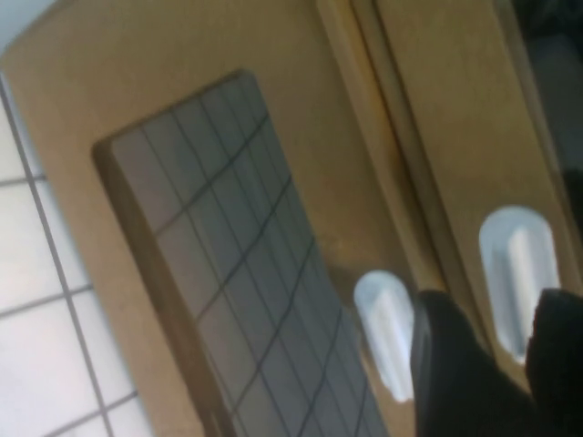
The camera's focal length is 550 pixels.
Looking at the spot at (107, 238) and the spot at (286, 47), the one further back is the spot at (107, 238).
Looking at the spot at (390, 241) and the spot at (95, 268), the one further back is the spot at (95, 268).
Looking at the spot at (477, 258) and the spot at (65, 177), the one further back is the spot at (65, 177).
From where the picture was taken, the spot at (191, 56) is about 16.8 cm away.
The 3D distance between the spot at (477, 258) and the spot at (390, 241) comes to 2.4 cm.
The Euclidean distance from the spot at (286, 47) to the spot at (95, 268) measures 12.1 cm.
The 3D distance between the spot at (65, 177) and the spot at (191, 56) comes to 7.8 cm.
